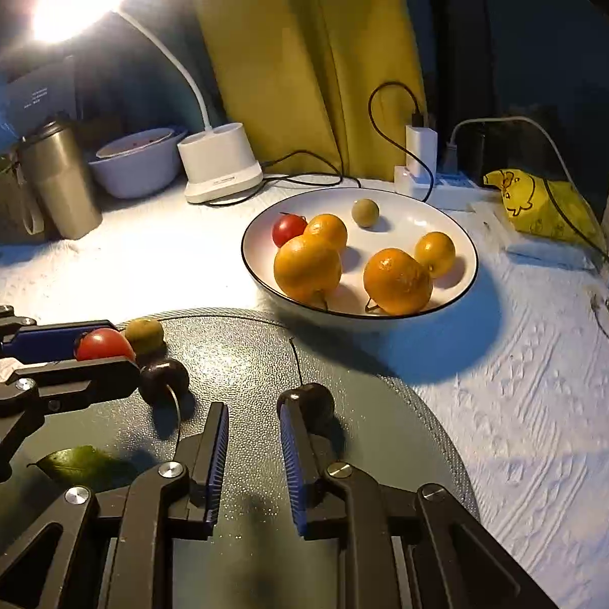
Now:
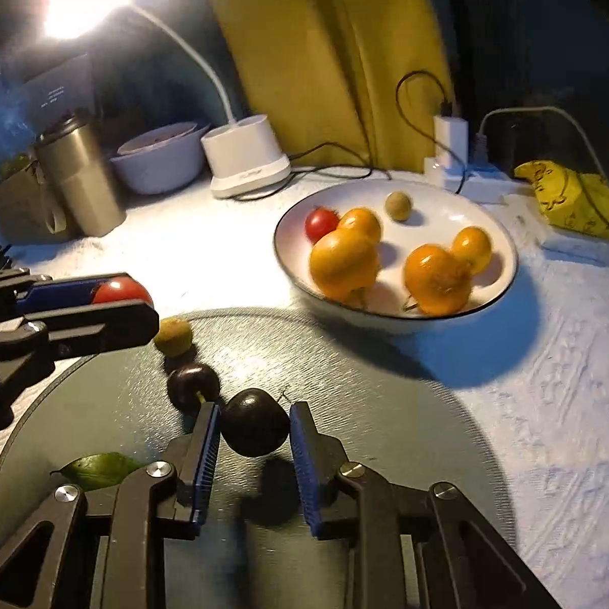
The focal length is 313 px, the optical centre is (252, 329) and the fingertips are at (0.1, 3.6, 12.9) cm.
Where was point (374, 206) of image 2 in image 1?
[341, 212]
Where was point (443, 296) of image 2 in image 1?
[402, 296]
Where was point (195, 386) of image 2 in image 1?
[164, 380]
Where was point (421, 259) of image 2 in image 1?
[381, 262]
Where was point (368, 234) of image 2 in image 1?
[331, 239]
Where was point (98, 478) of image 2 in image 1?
[73, 470]
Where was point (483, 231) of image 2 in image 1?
[446, 236]
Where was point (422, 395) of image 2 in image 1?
[381, 390]
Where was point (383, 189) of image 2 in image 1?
[351, 196]
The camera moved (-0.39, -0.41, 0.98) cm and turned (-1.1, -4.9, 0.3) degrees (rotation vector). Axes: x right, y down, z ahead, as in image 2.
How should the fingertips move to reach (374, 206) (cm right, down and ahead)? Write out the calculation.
Match in image 1: (341, 212)
Lens distortion: too large to triangulate
Depth ≈ 24.9 cm
Right of the camera ≈ 10.9 cm
Down from the camera ≈ -11.0 cm
From the fingertips = (right, down, depth) - fingertips = (10.9, -11.0, 24.9) - (0.1, 3.6, 12.9) = (10.8, -14.6, 12.0) cm
Between the fingers? no
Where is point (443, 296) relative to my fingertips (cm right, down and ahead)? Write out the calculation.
Match in image 1: (402, 296)
Lens distortion: too large to triangulate
Depth ≈ 14.1 cm
Right of the camera ≈ 9.9 cm
Down from the camera ≈ -1.7 cm
From the fingertips = (right, down, depth) - fingertips = (9.9, -1.7, 14.1) - (0.1, 3.6, 12.9) = (9.8, -5.3, 1.2) cm
Between the fingers? no
